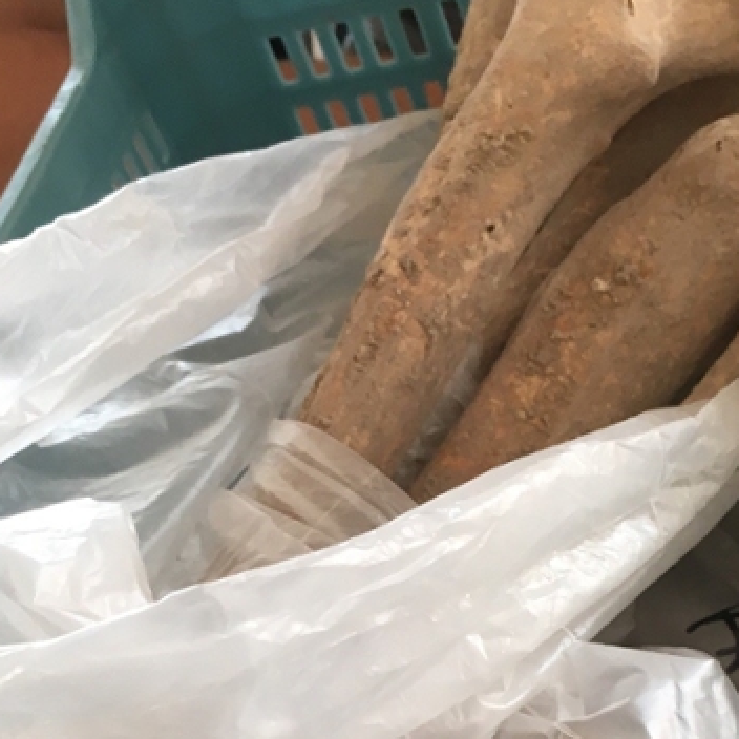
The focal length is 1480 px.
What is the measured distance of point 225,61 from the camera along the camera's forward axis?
63 cm

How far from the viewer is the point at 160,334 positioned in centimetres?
49

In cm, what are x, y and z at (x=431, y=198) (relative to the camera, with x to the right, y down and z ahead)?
(2, -5, 45)

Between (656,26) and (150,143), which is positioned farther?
(150,143)

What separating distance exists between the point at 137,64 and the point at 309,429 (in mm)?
245

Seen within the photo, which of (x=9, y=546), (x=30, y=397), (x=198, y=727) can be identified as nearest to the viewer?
(x=198, y=727)

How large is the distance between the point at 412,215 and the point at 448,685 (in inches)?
6.7

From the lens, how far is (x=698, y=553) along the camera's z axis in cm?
46

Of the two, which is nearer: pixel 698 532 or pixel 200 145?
pixel 698 532

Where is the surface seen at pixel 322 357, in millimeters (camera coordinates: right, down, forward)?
(-17, -4, 541)

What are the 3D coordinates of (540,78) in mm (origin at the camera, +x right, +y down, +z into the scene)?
(50, -85, 433)

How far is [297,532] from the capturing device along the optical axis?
0.42 m

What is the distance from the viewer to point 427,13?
603 millimetres

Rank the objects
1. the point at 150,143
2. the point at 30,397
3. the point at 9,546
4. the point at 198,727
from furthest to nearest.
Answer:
1. the point at 150,143
2. the point at 30,397
3. the point at 9,546
4. the point at 198,727

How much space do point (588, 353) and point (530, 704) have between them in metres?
0.13

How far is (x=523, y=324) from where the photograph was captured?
18.0 inches

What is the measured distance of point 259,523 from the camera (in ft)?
1.38

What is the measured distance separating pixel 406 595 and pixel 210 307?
0.19 m

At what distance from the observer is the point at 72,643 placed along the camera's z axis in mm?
317

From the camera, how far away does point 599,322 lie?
0.44m

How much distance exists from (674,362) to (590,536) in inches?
3.3

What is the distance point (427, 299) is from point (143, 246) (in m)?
0.12

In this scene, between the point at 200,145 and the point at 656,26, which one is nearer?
the point at 656,26
